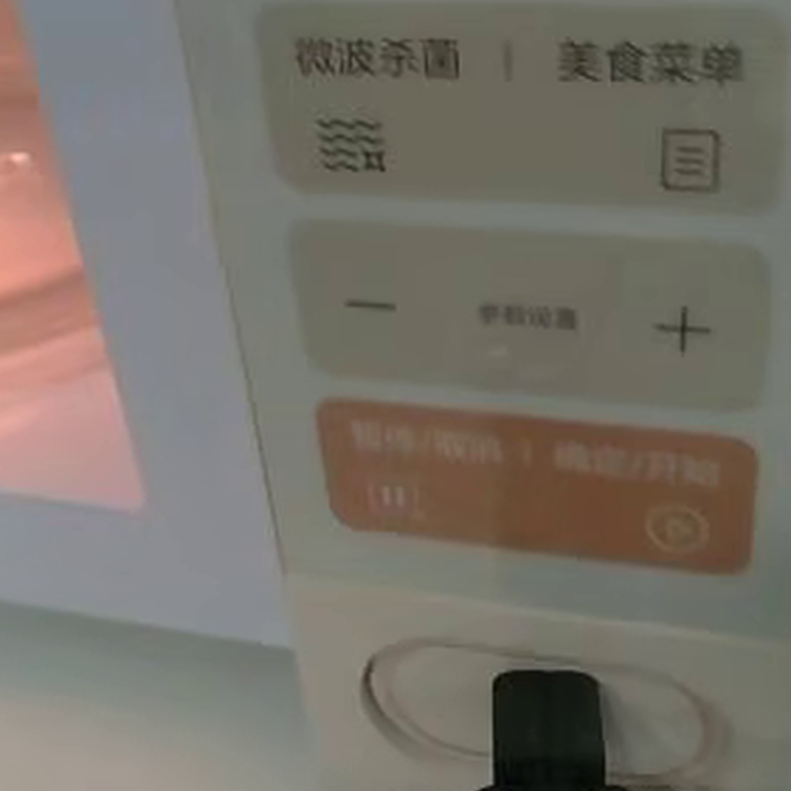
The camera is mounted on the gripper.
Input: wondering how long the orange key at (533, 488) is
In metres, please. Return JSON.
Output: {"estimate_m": 0.059}
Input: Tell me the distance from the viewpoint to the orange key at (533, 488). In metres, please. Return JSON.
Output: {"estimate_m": 0.150}
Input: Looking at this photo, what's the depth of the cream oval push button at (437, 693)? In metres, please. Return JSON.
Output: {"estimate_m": 0.175}
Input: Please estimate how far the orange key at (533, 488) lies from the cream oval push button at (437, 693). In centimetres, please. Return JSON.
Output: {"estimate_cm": 4.7}
